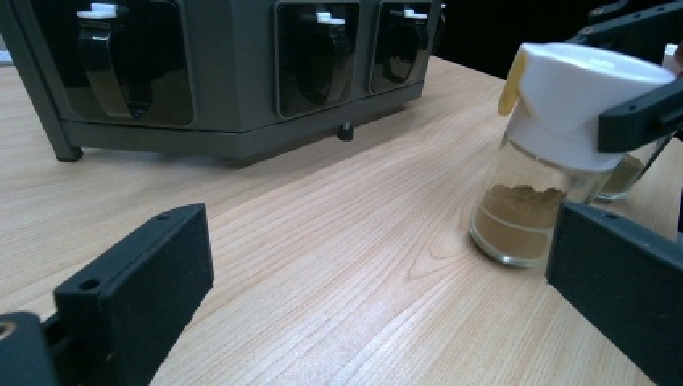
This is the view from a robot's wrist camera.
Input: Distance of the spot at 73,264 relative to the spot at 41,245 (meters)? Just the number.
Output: 0.026
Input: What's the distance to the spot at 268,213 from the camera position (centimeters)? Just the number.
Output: 24.2
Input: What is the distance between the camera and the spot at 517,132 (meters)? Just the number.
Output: 0.193
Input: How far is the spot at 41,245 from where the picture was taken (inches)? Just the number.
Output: 7.5
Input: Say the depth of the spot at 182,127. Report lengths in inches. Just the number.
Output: 9.6
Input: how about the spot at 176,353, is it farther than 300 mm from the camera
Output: No.
